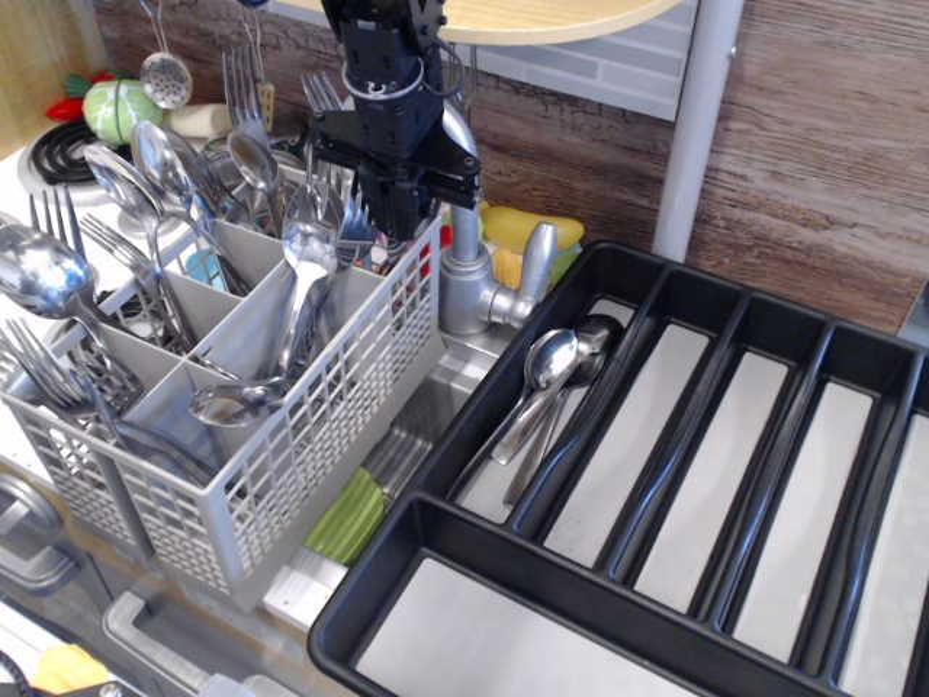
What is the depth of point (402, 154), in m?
0.46
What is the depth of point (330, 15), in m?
0.41
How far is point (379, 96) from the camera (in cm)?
42.3
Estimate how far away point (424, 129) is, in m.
0.47
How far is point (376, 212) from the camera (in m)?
0.50
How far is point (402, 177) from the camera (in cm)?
47.6
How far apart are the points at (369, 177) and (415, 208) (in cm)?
3.0
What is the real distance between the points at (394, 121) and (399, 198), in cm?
5.1
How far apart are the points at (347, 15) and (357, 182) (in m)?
0.10
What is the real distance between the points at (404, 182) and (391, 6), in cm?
9.5
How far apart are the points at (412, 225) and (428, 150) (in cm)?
4.9
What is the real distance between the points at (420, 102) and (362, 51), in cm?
4.8
